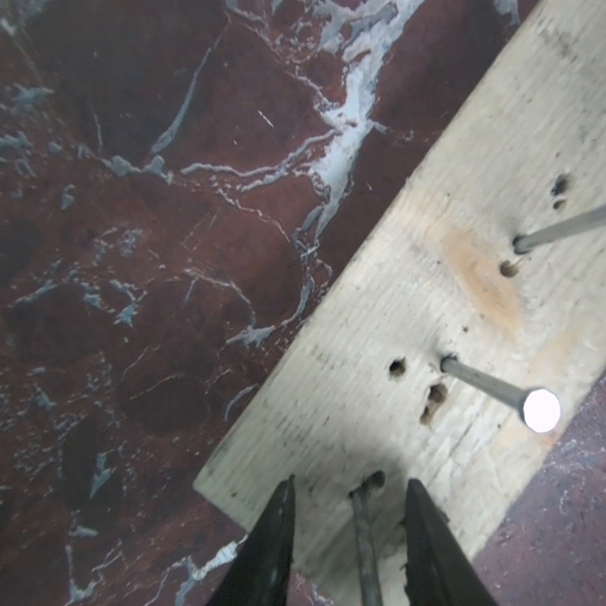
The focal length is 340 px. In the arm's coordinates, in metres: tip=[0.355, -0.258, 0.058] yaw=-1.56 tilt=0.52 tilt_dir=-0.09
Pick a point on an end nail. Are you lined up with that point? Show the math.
End nail: at (364, 529)
Going straight down, the gripper lands at: (349, 489)
Error right in the picture ≈ 0.004 m
Error up in the picture ≈ -0.005 m
Picture right, in the arm's axes = (cos(yaw), sin(yaw)) = (cos(-1.56), sin(-1.56)) = (0.011, -1.000)
Picture up, in the arm's axes = (-sin(yaw), cos(yaw)) = (1.000, 0.011)
Move = error right * picture right + error up * picture up = 0.004 * (0.011, -1.000) + (-0.005) * (1.000, 0.011) = (-0.005, -0.004) m
Target = tip + move = (0.355, -0.258) + (-0.005, -0.004) = (0.350, -0.262) m
Length of the move = sqrt((-0.005)^2 + (-0.004)^2) = 0.006 m
Lined up (within 0.02 m)? 0.006 < 0.02, so yes
